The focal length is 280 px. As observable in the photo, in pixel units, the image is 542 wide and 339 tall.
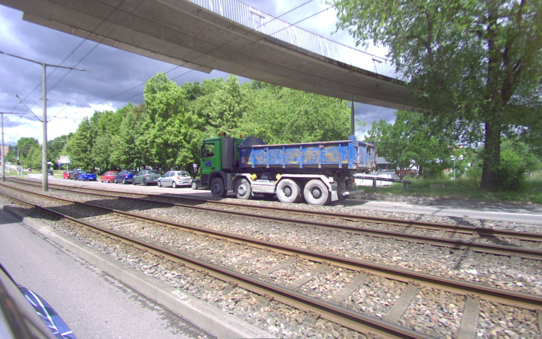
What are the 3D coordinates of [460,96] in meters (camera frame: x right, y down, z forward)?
(10.17, -3.66, 14.79)

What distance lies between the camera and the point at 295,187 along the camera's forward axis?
11829 millimetres

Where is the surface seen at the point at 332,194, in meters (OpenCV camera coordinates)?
(2.53, 0.97, 10.88)

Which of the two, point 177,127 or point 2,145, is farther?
point 2,145

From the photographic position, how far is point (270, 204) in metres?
10.9

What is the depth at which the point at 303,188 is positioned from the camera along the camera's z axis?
11.7 meters

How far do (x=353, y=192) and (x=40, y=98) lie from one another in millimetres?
25189

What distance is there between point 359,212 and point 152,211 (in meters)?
7.07

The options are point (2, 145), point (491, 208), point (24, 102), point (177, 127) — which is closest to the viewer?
point (491, 208)

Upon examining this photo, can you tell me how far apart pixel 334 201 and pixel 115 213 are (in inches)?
314

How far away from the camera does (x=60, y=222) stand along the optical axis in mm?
7879

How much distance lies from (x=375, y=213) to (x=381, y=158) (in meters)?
3.25

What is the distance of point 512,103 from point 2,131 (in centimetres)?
5971

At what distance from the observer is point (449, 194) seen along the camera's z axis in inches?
541

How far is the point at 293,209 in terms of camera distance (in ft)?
31.3

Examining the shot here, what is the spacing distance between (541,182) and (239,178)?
2043 cm

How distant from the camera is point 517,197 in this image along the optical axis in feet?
40.5

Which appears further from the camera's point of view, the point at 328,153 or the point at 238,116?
the point at 238,116

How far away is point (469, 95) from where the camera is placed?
14.1 meters

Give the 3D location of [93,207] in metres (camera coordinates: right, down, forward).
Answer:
(-7.29, 1.59, 11.82)

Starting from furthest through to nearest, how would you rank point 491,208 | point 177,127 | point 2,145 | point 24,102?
point 2,145 > point 177,127 > point 24,102 > point 491,208

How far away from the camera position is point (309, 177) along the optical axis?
12.0 m
